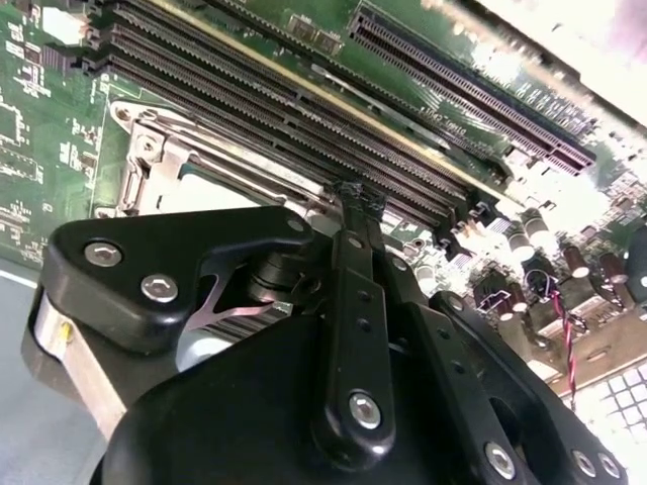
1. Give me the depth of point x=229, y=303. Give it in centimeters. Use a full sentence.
In camera coordinates, point x=229, y=303 has a depth of 10.3 cm.
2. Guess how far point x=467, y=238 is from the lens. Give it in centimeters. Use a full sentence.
The z-distance from the camera to point x=467, y=238 is 14.7 cm.
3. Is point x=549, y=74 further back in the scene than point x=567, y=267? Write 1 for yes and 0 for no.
0
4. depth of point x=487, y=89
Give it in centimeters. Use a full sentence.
The estimated depth of point x=487, y=89 from the camera is 11.8 cm.
